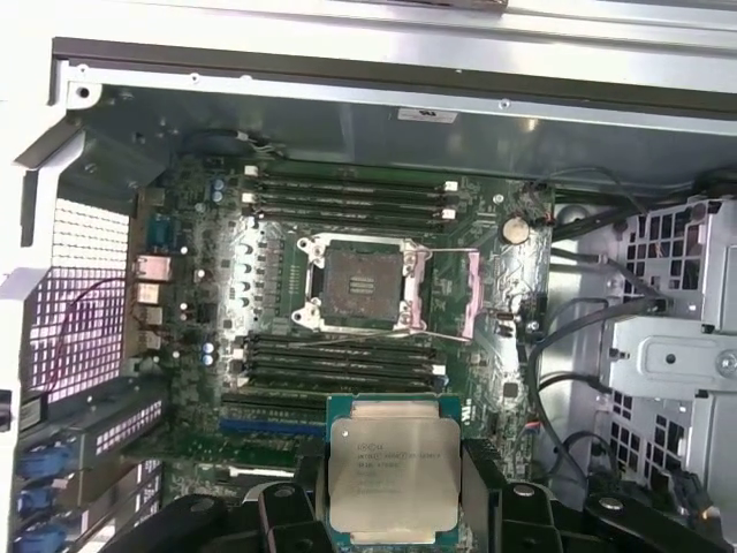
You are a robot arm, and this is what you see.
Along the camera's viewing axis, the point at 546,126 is 0.233 m out.
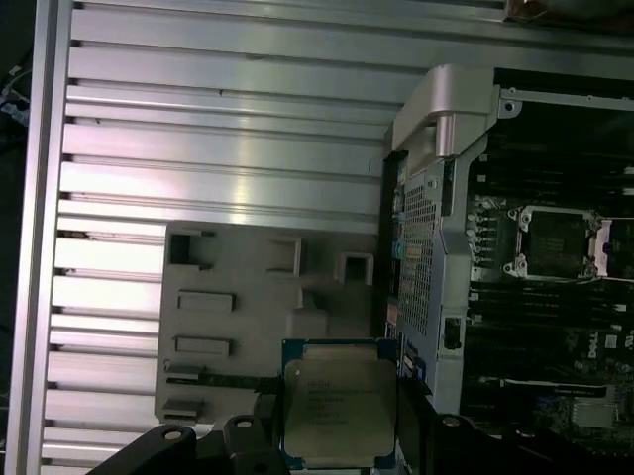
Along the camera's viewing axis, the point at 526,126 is 0.307 m out.
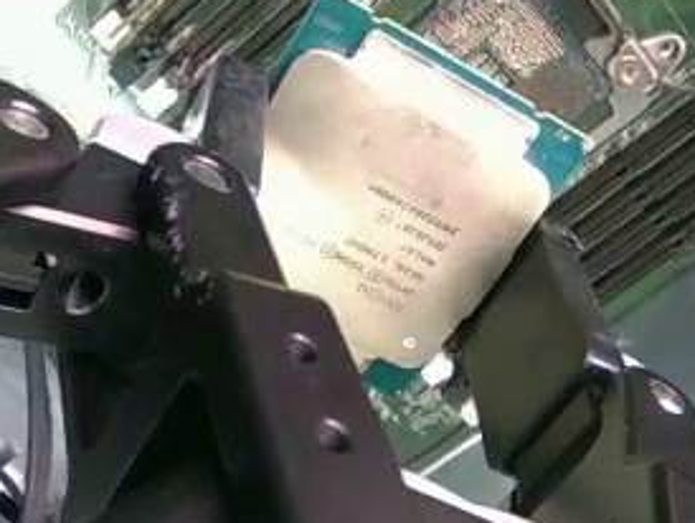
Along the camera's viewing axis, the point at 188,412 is 0.089 m out.
